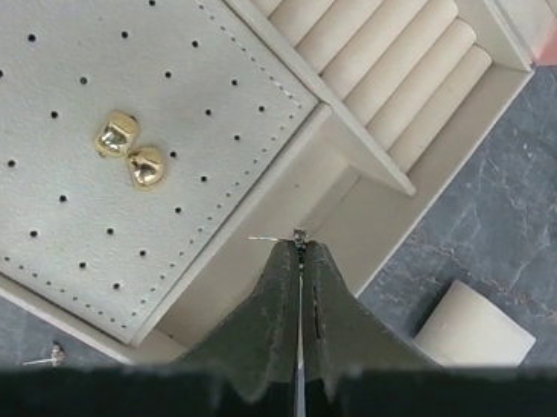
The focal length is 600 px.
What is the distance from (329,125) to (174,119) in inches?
2.35

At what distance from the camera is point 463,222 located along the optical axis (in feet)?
1.11

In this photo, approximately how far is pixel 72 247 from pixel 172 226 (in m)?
0.03

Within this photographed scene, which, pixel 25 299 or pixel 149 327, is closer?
pixel 25 299

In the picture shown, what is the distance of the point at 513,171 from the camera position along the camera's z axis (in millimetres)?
342

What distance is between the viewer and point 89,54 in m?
0.16

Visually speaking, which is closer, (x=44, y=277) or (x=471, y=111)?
(x=44, y=277)

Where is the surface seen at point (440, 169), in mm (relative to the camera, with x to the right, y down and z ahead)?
(60, -14, 216)

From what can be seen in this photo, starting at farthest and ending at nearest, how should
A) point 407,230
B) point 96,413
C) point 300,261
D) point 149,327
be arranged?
point 407,230, point 149,327, point 300,261, point 96,413

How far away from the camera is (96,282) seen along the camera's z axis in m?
0.17

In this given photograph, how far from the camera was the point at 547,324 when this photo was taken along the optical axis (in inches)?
15.73

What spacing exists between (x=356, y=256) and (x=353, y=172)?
0.04m

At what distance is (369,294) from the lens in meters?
0.33

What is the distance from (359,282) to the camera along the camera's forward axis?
21.3 cm

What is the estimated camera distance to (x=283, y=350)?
8.5 cm

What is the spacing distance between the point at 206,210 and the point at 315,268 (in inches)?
2.65

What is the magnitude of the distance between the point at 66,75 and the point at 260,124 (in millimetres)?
58

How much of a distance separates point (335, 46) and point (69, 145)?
0.290 ft

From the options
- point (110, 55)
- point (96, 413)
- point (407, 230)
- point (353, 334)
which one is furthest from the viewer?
point (407, 230)

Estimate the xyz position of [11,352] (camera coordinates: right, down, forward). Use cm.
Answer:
(-11.0, 5.9, 25.4)

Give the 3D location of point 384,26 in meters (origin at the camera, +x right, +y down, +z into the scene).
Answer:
(0.036, -0.062, 0.199)

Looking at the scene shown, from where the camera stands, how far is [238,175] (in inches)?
7.27

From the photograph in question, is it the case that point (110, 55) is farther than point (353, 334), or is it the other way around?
point (110, 55)
